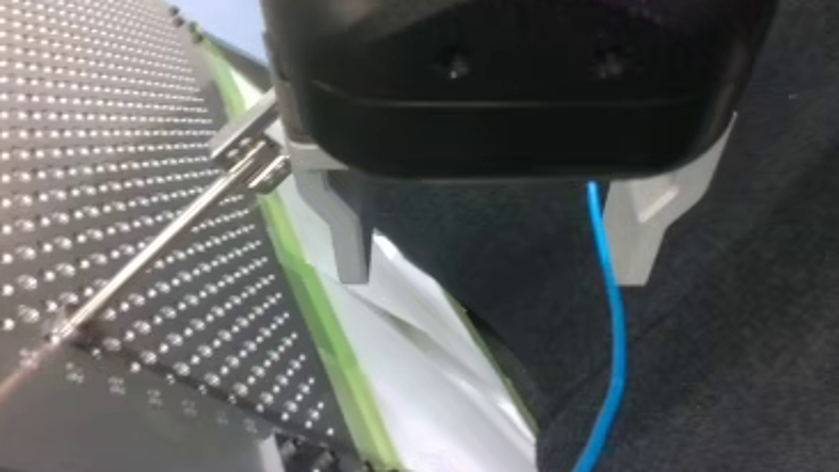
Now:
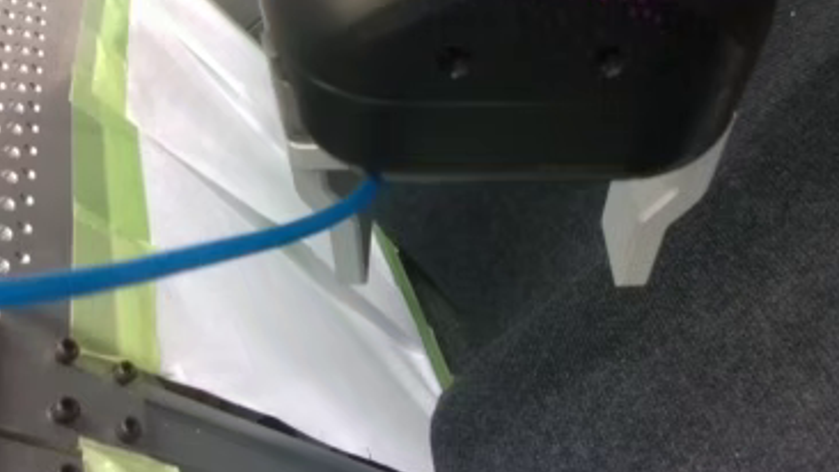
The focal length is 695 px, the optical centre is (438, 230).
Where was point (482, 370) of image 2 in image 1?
[572, 418]
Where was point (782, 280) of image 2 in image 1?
[819, 335]
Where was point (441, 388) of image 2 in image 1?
[533, 435]
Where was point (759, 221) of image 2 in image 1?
[794, 286]
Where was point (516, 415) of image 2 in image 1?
[612, 457]
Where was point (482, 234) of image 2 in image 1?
[540, 292]
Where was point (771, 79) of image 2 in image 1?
[784, 158]
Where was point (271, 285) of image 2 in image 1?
[419, 376]
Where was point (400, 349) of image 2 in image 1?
[495, 404]
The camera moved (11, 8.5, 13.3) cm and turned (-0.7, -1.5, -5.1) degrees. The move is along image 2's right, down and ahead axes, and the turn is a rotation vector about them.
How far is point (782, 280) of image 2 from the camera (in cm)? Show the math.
Match in image 1: (819, 335)
Lens distortion: small
Corrected for the turn = (819, 335) rotated by (0.7, 1.5, 5.1) degrees = (831, 362)
Disparity in y = 362 - 280 = 82 px
Pixels from centre = 362 - 230 = 132 px
Depth = (focal length * move down - pixels from centre * move ahead) / disparity = (695 * 8.5 - 132 * 13.3) / 82 = (5907.5 - 1755.6) / 82 = 4151.9 / 82 = 50.6 cm
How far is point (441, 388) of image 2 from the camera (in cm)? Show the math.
Match in image 1: (533, 435)
Lens distortion: small
Corrected for the turn = (533, 435) rotated by (0.7, 1.5, 5.1) degrees = (533, 435)
Disparity in x = 533 - 441 = 92 px
Pixels from centre = 533 - 438 = 95 px
Depth = (focal length * move right - pixels from centre * move ahead) / disparity = (695 * 11 - 95 * 13.3) / 92 = (7645 - 1263.5) / 92 = 6381.5 / 92 = 69.4 cm
